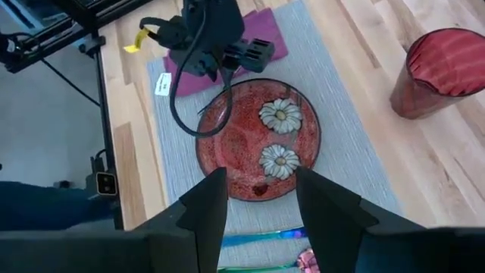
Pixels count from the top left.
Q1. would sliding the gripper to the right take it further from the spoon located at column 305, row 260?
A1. no

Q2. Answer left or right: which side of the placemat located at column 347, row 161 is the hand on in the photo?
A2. left

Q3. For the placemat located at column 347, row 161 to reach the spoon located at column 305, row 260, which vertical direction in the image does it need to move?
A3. down

